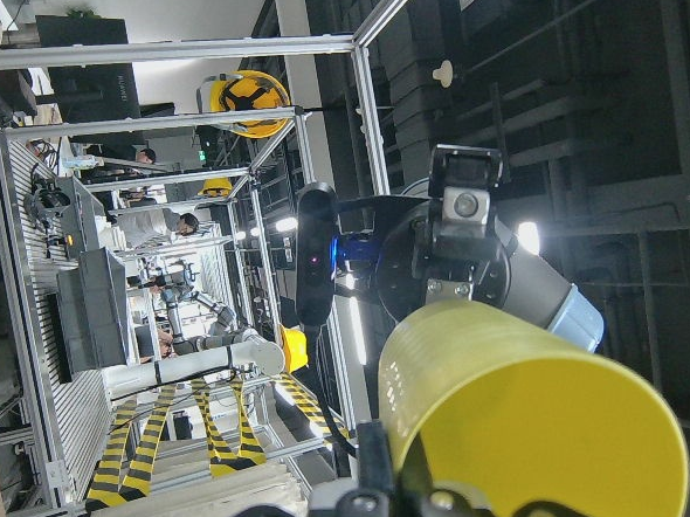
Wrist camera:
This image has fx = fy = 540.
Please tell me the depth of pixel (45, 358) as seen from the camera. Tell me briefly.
1677 millimeters, roughly.

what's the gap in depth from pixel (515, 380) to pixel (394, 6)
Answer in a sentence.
It's 913 millimeters farther away.

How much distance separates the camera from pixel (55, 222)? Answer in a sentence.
That's 1988 millimeters.

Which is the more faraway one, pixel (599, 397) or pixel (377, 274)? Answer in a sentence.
That's pixel (377, 274).

